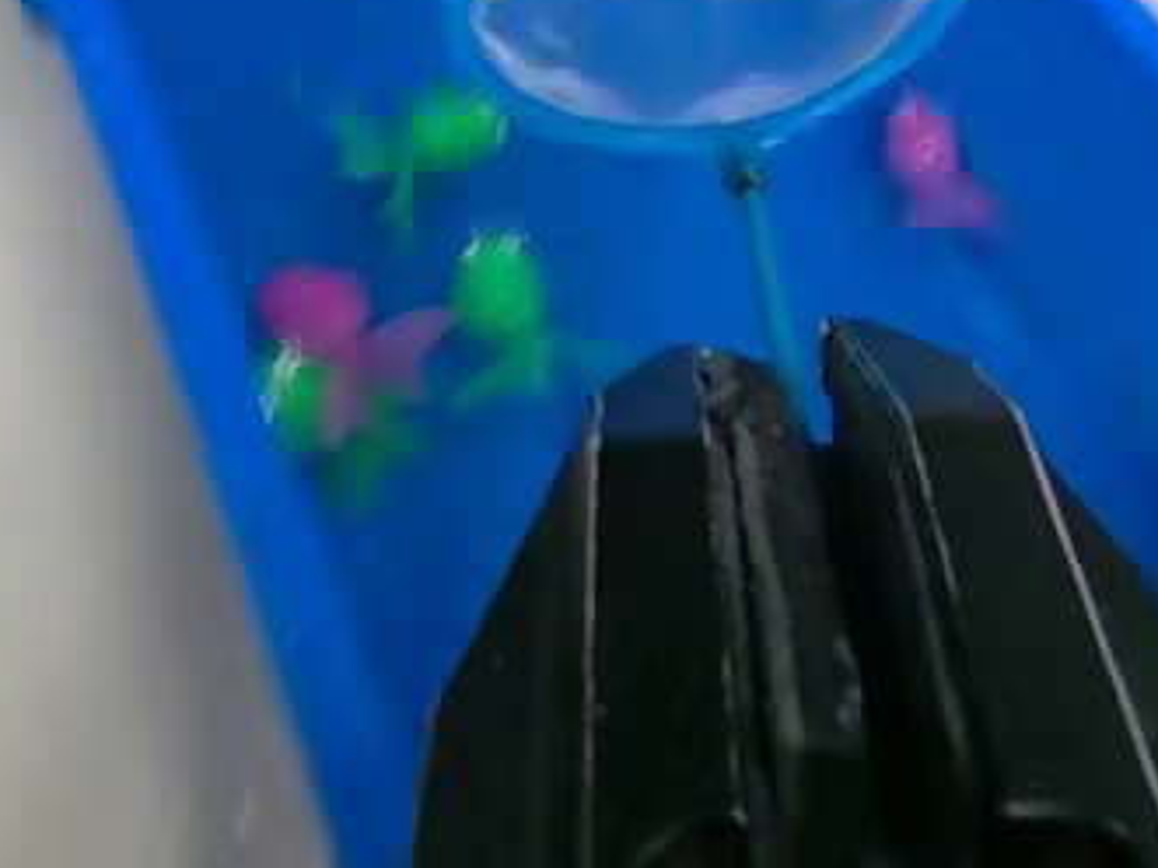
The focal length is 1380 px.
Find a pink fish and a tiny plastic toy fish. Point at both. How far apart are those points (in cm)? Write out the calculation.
Pink fish: at (946, 197), depth ≈ 31.2 cm
Tiny plastic toy fish: at (502, 309), depth ≈ 27.2 cm
Difference across the image ≈ 9.8 cm
Depth difference = 31.2 - 27.2 = 4.0 cm
Distance = √(difference across the image² + depth difference²) = √(9.8² + 4.0²) = 10.6 cm
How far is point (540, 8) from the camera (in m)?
0.194
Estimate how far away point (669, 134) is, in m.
0.181
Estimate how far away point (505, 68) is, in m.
0.188
